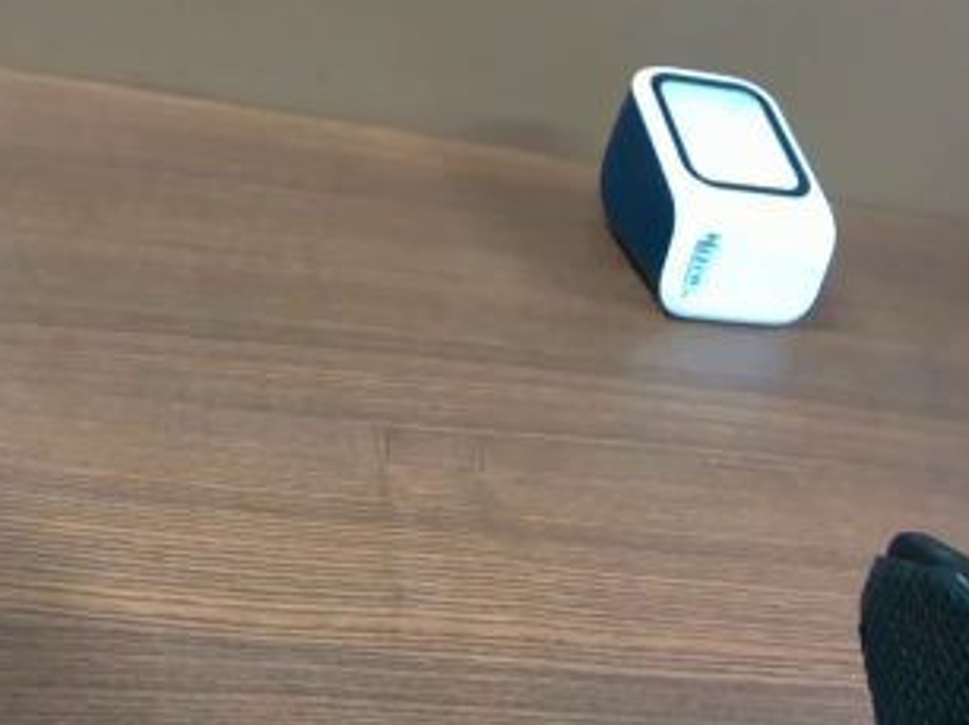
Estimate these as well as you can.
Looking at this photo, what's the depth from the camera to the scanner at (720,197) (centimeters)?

48

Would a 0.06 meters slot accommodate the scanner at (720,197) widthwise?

nope

